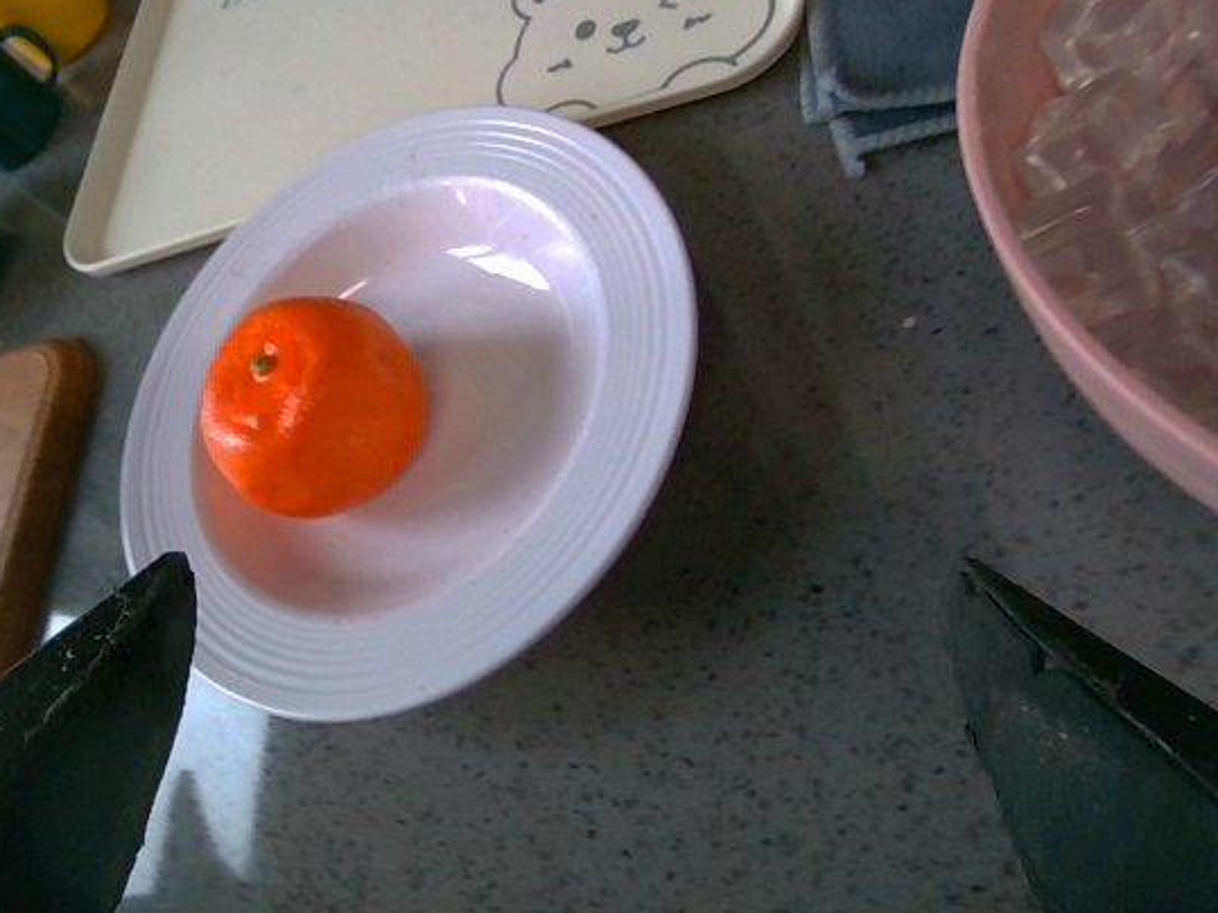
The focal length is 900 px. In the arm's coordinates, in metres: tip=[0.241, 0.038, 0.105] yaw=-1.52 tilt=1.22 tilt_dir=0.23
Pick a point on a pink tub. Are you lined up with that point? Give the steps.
Pink tub: pixel (1106, 168)
Where the gripper would land if lowered vertically: (798, 837)
Error right in the picture ≈ 0.097 m
Error up in the picture ≈ 0.107 m
Picture right, in the arm's axes = (cos(yaw), sin(yaw)) = (cos(-1.52), sin(-1.52)) = (0.051, -0.999)
Picture up, in the arm's axes = (-sin(yaw), cos(yaw)) = (0.999, 0.051)
Move = error right × picture right + error up × picture up = 0.097 × (0.051, -0.999) + 0.107 × (0.999, 0.051) = (0.112, -0.091) m
New position = tip + move = (0.241, 0.038) + (0.112, -0.091) = (0.353, -0.053) m
Distance to move = √(0.112² + (-0.091)²) = 0.144 m
Lined up (within 0.02 m)? 0.144 ≥ 0.02, so no
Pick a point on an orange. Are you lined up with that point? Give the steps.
Orange: pixel (317, 405)
Where the gripper would land if lowered vertically: (798, 837)
Error right in the picture ≈ -0.110 m
Error up in the picture ≈ 0.116 m
Picture right, in the arm's axes = (cos(yaw), sin(yaw)) = (cos(-1.52), sin(-1.52)) = (0.051, -0.999)
Picture up, in the arm's axes = (-sin(yaw), cos(yaw)) = (0.999, 0.051)
Move = error right × picture right + error up × picture up = -0.110 × (0.051, -0.999) + 0.116 × (0.999, 0.051) = (0.110, 0.116) m
New position = tip + move = (0.241, 0.038) + (0.110, 0.116) = (0.351, 0.154) m
Distance to move = √(0.110² + 0.116²) = 0.160 m
Lined up (within 0.02 m)? 0.160 ≥ 0.02, so no
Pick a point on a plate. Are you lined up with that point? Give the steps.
Plate: pixel (620, 383)
Where the gripper would land if lowered vertically: (798, 837)
Error right in the picture ≈ -0.023 m
Error up in the picture ≈ 0.115 m
Picture right, in the arm's axes = (cos(yaw), sin(yaw)) = (cos(-1.52), sin(-1.52)) = (0.051, -0.999)
Picture up, in the arm's axes = (-sin(yaw), cos(yaw)) = (0.999, 0.051)
Move = error right × picture right + error up × picture up = -0.023 × (0.051, -0.999) + 0.115 × (0.999, 0.051) = (0.114, 0.029) m
New position = tip + move = (0.241, 0.038) + (0.114, 0.029) = (0.355, 0.067) m
Distance to move = √(0.114² + 0.029²) = 0.118 m
Lined up (within 0.02 m)? 0.118 ≥ 0.02, so no
